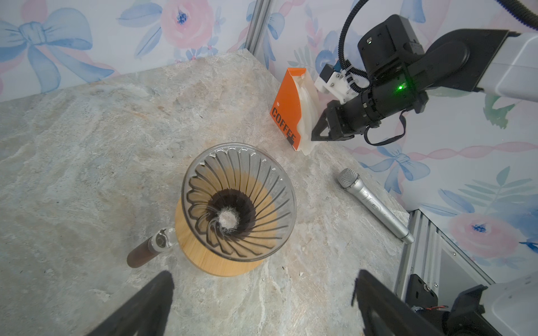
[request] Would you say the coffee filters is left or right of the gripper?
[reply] right
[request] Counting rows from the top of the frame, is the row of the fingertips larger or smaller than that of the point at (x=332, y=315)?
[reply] smaller
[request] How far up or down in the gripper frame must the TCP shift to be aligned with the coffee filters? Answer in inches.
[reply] 0.9 inches up
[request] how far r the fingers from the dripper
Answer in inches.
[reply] about 5.8 inches
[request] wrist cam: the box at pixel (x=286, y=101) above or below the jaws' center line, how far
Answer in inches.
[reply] 1.0 inches up
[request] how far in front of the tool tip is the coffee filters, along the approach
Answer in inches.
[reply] about 15.1 inches
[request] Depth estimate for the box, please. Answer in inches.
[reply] about 17.6 inches
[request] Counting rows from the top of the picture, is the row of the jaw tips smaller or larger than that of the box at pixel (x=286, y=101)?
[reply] larger
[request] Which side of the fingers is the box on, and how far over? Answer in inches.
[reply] 2.3 inches to the right
